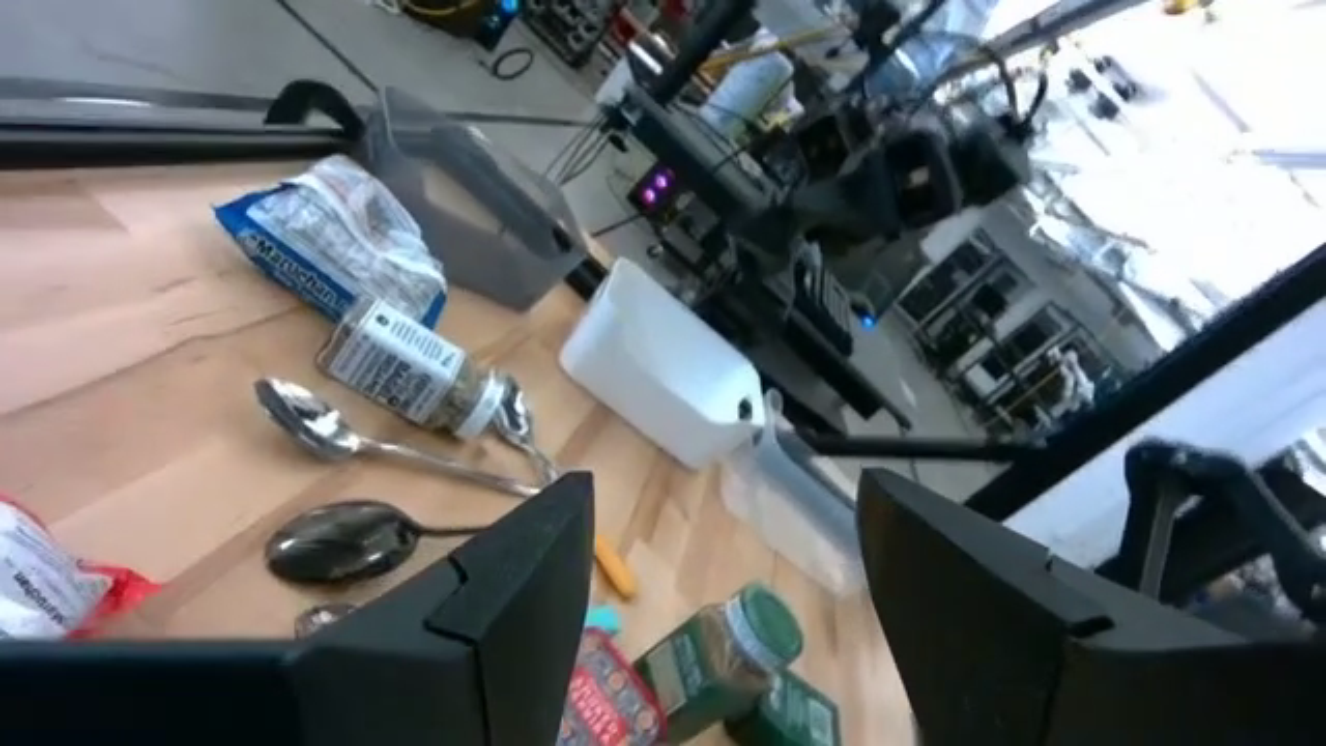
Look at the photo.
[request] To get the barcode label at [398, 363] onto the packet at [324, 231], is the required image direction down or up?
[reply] Up
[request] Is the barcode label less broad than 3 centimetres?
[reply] No
